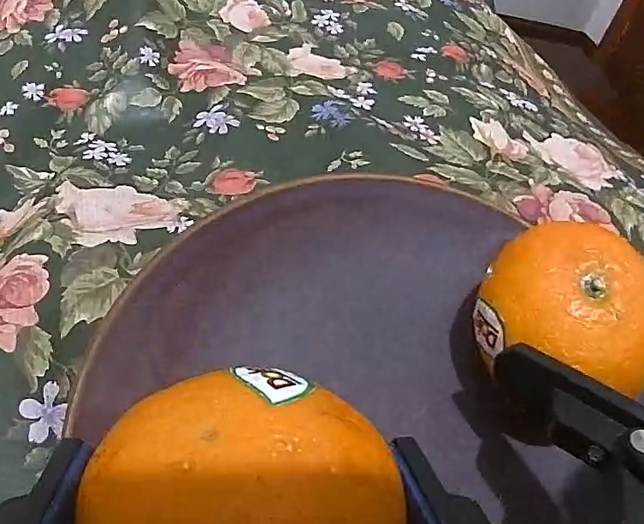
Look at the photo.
camera distance the dark purple plate at pixel [310, 273] minus the stickered orange at pixel [236, 521] ... 8.9 cm.
the point at [170, 437] or the point at [177, 165] in front ... The point at [170, 437].
measured depth of the point at [437, 401] ... 15.6 cm.
depth order the point at [568, 299] vs the point at [362, 479] - farther ... The point at [568, 299].
the point at [139, 253]/the point at [477, 96] closer to camera ... The point at [139, 253].
